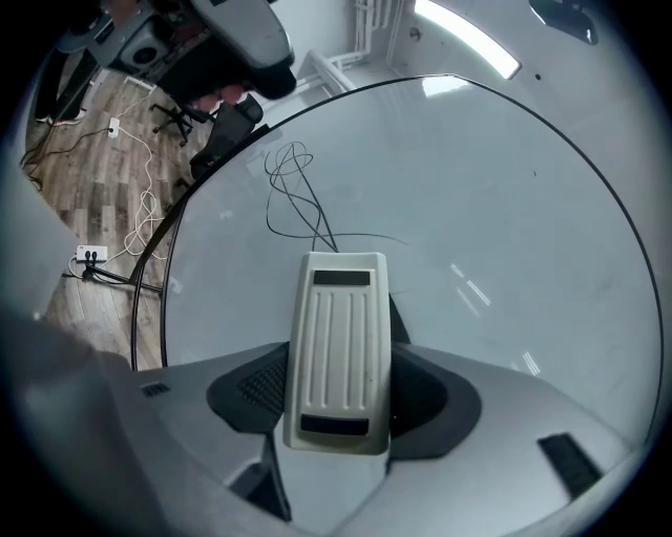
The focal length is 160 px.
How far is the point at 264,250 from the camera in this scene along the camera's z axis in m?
0.165

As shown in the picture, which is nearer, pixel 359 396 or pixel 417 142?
pixel 359 396

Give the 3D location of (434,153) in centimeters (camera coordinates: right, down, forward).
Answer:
(10.8, -13.2, 14.3)

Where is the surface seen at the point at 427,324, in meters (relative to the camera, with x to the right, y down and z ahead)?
(0.061, 0.039, 0.099)

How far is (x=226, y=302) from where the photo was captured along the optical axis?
0.160 metres

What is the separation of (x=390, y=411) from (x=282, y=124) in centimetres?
50.9

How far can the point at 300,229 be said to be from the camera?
0.518 feet

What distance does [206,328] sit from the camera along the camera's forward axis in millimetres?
159

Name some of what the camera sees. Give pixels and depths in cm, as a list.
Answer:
- white ribbed eraser (341, 348): 7.8 cm

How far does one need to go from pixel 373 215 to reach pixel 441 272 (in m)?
0.075

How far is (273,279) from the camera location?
5.83 inches

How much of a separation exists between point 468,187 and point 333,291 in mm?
161

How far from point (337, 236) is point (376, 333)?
0.090 m

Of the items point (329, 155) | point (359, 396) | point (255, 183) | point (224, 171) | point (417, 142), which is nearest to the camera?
point (359, 396)

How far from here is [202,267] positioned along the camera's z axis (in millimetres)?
199

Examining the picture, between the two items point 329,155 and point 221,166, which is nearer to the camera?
point 329,155

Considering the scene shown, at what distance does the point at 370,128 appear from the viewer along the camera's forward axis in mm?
190

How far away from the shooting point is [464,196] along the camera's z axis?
0.388ft
